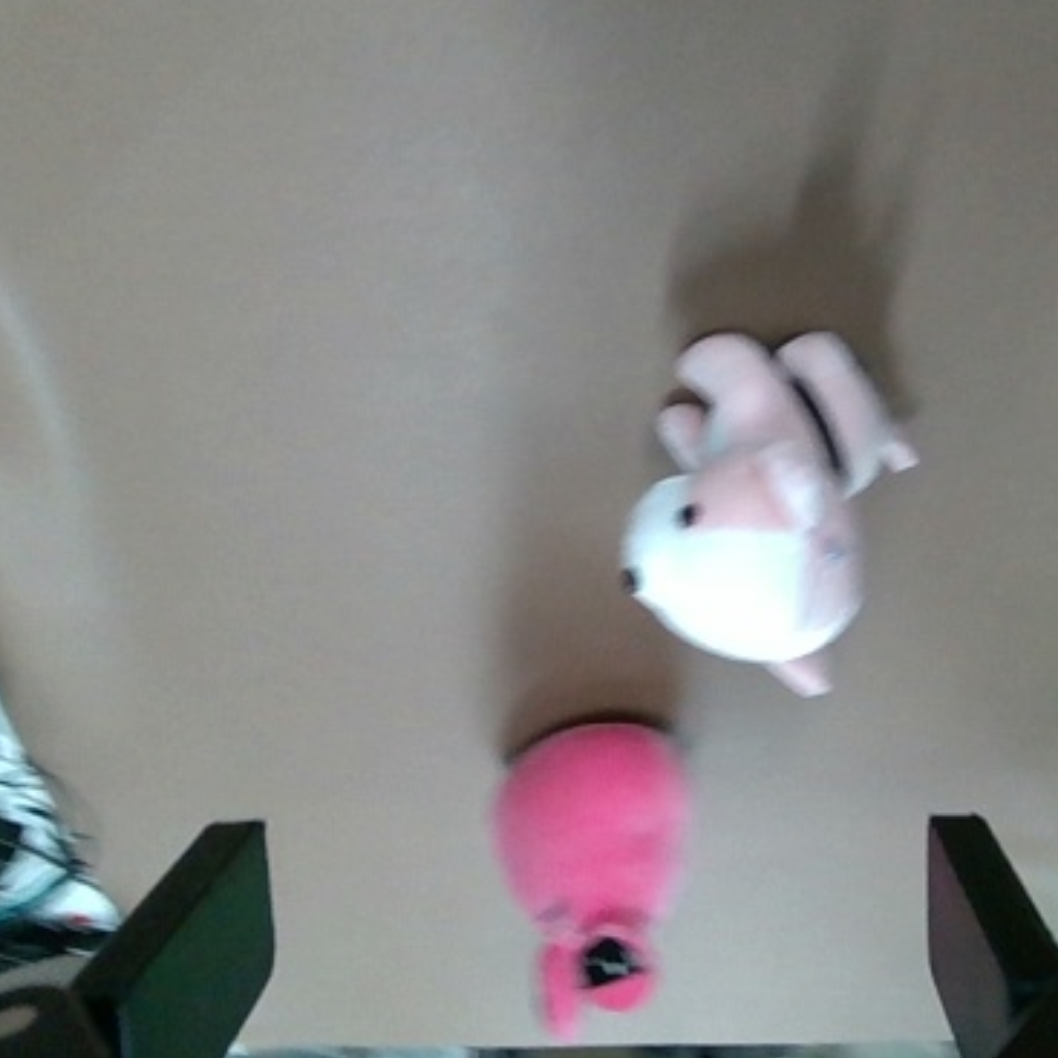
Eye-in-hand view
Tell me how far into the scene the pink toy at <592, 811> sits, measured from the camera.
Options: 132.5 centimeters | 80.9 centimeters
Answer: 80.9 centimeters
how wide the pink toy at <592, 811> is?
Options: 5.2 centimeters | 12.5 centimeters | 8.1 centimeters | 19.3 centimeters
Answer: 12.5 centimeters
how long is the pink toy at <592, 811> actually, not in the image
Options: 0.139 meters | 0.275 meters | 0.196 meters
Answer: 0.196 meters
